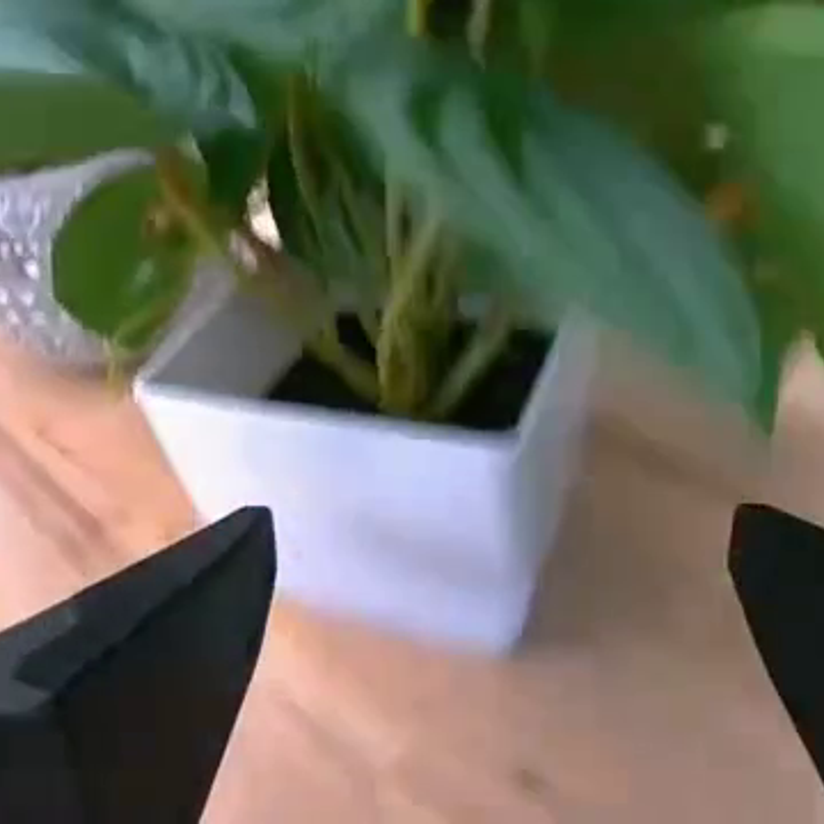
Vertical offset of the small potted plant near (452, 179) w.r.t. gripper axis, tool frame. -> Shift 2.0 in up to line up.
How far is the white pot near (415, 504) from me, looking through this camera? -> About 5.2 in.
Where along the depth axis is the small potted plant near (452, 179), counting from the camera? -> Its depth is about 3.6 in.
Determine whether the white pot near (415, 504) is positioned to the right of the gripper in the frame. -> Nope.
